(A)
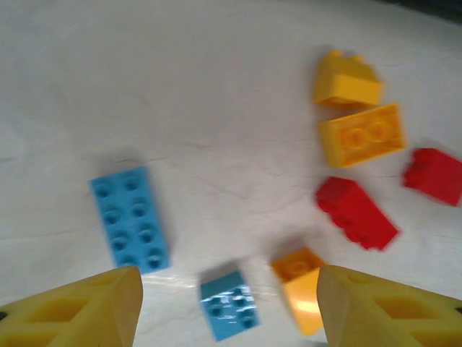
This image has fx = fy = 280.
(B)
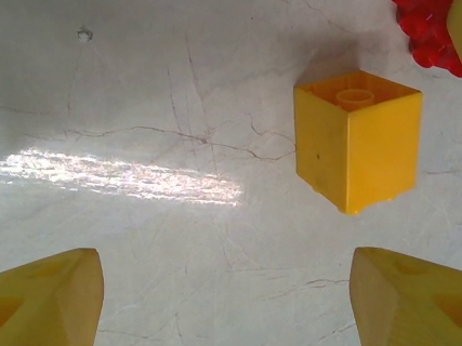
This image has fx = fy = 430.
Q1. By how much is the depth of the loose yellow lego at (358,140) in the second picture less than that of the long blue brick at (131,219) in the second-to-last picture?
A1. 2.9 cm

